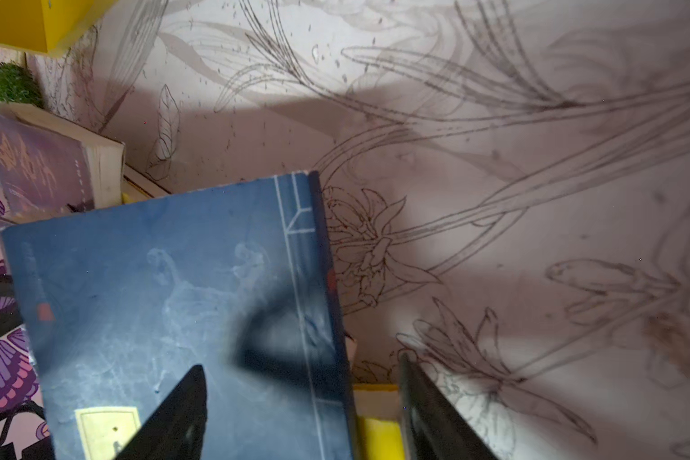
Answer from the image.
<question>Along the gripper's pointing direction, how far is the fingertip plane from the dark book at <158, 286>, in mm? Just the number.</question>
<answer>23</answer>
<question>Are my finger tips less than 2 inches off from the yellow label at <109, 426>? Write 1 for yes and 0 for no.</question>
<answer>0</answer>
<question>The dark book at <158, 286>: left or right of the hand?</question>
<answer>left</answer>
